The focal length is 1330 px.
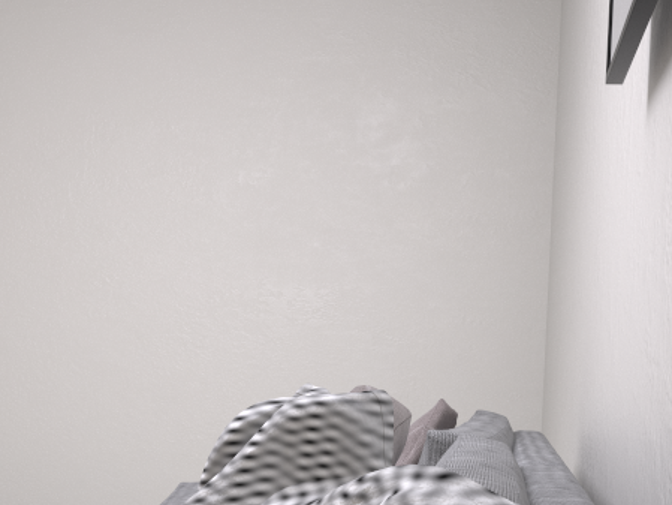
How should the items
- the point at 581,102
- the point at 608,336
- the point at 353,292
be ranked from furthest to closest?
the point at 353,292 > the point at 581,102 > the point at 608,336

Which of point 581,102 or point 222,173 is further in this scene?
point 222,173

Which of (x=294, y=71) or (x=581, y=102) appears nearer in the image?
(x=581, y=102)

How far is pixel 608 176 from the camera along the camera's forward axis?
3.05 metres

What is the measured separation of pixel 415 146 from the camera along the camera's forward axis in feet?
23.6

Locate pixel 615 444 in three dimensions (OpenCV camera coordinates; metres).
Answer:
(0.52, 0.36, 2.48)

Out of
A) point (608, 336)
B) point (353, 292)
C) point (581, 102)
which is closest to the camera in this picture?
point (608, 336)

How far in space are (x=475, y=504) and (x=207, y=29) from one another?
670cm

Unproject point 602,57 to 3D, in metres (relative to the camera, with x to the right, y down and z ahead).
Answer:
(0.68, -0.50, 3.49)

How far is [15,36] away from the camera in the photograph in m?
7.52

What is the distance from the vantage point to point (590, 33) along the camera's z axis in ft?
13.6

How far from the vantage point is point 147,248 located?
7.32 metres

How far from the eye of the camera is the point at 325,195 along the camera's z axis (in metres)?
7.22

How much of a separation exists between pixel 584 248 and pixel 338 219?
11.2ft

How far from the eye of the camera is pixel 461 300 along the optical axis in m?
7.08

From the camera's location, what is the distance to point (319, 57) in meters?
7.30

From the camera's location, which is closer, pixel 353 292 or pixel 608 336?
pixel 608 336

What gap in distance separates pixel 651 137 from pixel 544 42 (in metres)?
5.13

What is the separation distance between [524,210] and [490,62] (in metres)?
0.81

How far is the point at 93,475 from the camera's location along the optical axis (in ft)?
23.7

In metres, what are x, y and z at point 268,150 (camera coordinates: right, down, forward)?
(-0.37, -0.55, 7.28)

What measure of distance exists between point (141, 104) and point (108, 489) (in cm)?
213

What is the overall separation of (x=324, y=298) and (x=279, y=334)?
12.3 inches
